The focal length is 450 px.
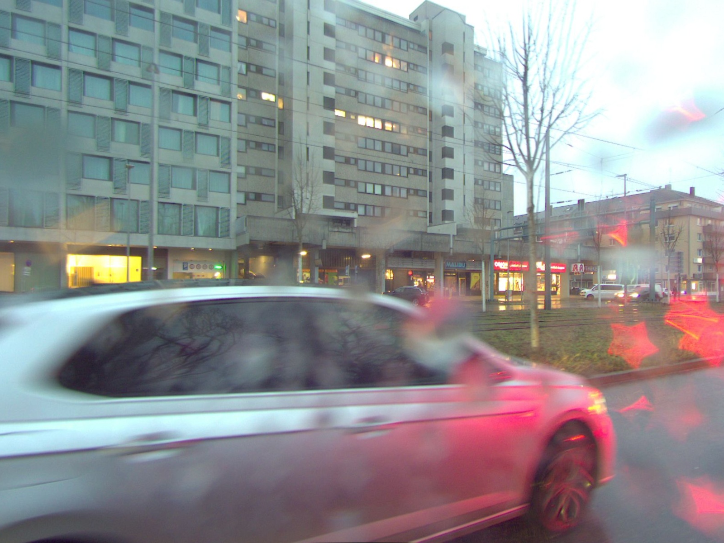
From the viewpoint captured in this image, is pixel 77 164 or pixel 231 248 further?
pixel 231 248

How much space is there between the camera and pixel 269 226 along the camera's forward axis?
35255mm

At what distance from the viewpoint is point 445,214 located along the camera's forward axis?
2378 inches

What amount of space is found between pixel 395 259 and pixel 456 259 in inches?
318

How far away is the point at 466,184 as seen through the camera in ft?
204

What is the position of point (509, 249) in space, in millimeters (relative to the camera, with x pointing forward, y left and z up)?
(51152, -16997, 2405)

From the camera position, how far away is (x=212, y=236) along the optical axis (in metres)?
35.8

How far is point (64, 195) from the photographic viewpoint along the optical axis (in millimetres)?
31089

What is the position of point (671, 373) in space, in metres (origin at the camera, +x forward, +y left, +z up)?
(7.12, -5.00, -1.59)

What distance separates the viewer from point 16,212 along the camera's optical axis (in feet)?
98.6

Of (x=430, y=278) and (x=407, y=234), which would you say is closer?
(x=407, y=234)

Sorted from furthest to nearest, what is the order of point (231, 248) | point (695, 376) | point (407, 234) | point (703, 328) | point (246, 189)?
point (246, 189), point (407, 234), point (231, 248), point (703, 328), point (695, 376)

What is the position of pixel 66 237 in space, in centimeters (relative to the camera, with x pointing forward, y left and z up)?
(3107, 2036, 228)

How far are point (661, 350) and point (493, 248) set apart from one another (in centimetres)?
4320

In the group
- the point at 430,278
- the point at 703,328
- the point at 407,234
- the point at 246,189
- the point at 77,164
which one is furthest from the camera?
the point at 430,278

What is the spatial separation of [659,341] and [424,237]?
118ft

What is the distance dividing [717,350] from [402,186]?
174 ft

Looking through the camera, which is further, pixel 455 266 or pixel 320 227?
pixel 455 266

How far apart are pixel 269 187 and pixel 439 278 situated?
21.4 m

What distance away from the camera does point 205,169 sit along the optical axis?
3607 cm

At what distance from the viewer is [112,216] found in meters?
32.8

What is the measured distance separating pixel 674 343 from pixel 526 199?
15.4ft

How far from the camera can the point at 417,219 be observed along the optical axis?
60.9m
